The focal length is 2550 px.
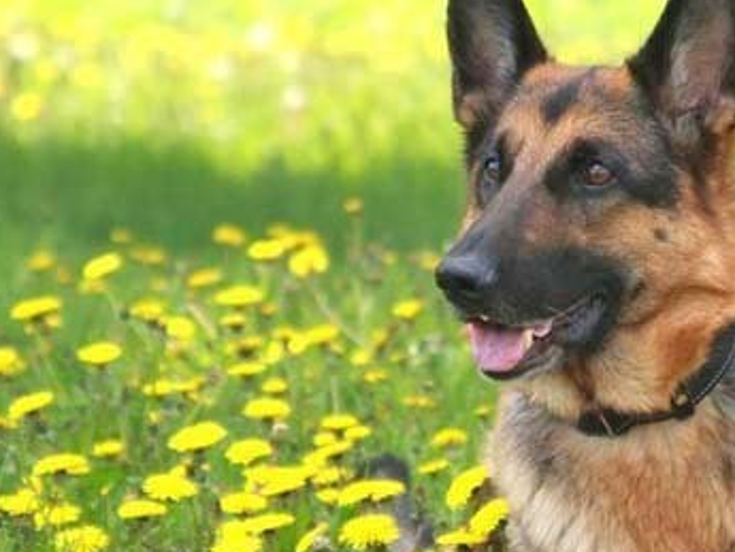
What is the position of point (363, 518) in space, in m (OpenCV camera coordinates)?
(-0.01, 0.48, 5.00)

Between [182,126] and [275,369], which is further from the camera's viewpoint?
[182,126]

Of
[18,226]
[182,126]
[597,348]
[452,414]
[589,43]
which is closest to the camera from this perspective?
[597,348]

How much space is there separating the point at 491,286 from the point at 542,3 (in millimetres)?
13505

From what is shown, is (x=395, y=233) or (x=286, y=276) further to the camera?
(x=395, y=233)

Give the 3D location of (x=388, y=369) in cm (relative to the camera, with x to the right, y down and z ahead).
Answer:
(6, 26, 702)

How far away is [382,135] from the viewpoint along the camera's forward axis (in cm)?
1231

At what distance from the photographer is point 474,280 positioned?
483 centimetres

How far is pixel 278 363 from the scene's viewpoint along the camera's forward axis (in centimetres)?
692

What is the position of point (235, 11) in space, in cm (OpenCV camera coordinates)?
(-86, -173, 1681)

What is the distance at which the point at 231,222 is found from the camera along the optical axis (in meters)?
10.4

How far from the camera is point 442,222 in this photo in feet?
34.7

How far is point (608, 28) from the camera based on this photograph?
1737cm

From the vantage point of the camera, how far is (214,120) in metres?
12.4

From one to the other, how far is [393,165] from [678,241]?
6.72m

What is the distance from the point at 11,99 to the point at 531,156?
7.58 metres

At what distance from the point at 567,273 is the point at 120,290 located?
3.36 metres

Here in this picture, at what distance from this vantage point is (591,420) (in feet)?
17.0

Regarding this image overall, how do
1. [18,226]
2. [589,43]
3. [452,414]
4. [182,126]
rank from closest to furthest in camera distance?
[452,414] → [18,226] → [182,126] → [589,43]

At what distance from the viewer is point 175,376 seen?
6.74 m

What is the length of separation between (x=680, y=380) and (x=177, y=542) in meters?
1.33

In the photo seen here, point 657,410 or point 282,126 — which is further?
point 282,126

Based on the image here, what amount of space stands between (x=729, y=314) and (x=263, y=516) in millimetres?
1043
